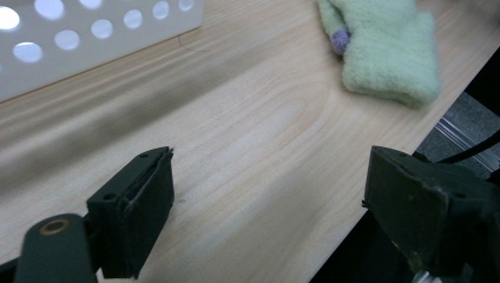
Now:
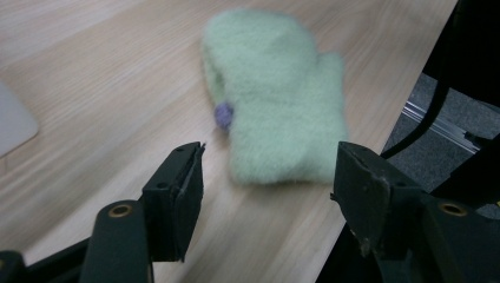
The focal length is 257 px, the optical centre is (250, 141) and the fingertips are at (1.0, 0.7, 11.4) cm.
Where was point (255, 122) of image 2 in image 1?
[370, 42]
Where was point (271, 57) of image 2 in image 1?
[386, 0]
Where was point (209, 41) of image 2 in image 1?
out of view
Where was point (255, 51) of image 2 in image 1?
out of view
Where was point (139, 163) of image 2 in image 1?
[272, 62]
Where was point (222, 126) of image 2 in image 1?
[339, 46]
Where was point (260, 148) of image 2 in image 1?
[374, 60]
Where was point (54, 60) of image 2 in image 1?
out of view
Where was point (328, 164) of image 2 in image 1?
[425, 83]
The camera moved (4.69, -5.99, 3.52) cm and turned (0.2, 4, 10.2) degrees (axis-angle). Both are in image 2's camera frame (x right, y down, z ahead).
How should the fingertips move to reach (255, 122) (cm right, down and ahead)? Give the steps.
Same point in image 1: (370, 42)
Lens distortion: small
Without the rotation = (370, 42) rotated by (-0.2, -4, -10.2) degrees = (330, 28)
Shift in y = 28 - 122 = -94 px
Pixels from centre = 28 - 141 = -113 px
Depth = (focal length · move down - pixels from centre · move ahead) / shift = (257 · (-5.99) - (-113) · 3.52) / (-94) = (-1539.43 - (-397.76)) / (-94) = -1141.67 / (-94) = 12.1 cm
Right of the camera = (x - centre x) · depth / focal length = (255 - 250) · 12.1 / 257 = 0.2 cm
Down from the camera = (y - centre y) · depth / focal length = (122 - 141) · 12.1 / 257 = -0.9 cm
From the fingertips = (right, down, depth) - fingertips = (0.2, -0.9, 12.1) - (1.0, 0.7, 11.4) = (-0.8, -1.6, 0.7) cm
Would the fingertips close on that exact spot? maybe
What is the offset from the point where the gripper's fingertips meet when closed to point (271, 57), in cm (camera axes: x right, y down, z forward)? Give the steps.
Same point in image 1: (386, 0)
Lens distortion: small
Without the rotation = (386, 0) rotated by (-0.2, -4, -10.2) degrees = (338, -14)
Shift in y = -14 - 57 = -71 px
Pixels from centre = -14 - 141 = -155 px
Depth = (focal length · move down - pixels from centre · move ahead) / shift = (257 · (-5.99) - (-155) · 3.52) / (-71) = (-1539.43 - (-545.6)) / (-71) = -993.83 / (-71) = 14.0 cm
Right of the camera = (x - centre x) · depth / focal length = (271 - 250) · 14.0 / 257 = 1.1 cm
Down from the camera = (y - centre y) · depth / focal length = (57 - 141) · 14.0 / 257 = -4.6 cm
From the fingertips = (right, down, depth) - fingertips = (1.1, -4.6, 14.0) - (1.0, 0.7, 11.4) = (0.1, -5.3, 2.6) cm
Would the fingertips close on that exact spot? no
